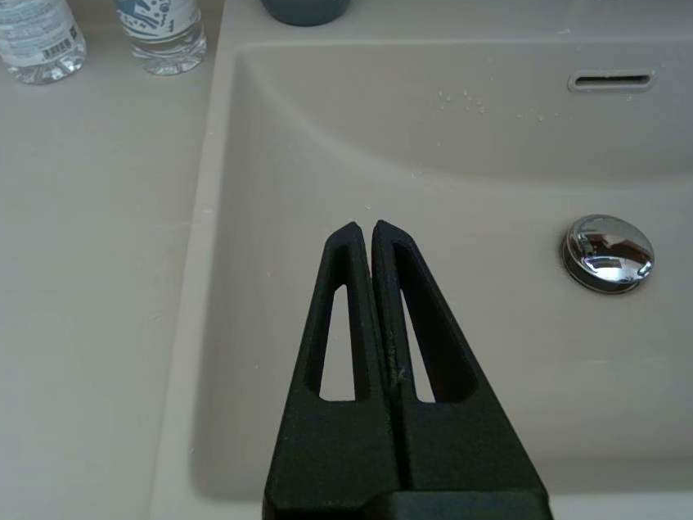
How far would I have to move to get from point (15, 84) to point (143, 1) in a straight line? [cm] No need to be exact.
15
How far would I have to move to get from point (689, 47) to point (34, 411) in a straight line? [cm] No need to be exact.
51
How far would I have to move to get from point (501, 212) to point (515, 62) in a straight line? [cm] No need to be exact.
12
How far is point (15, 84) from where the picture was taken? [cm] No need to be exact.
44
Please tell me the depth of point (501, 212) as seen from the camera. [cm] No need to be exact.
47
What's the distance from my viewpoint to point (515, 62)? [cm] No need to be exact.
42
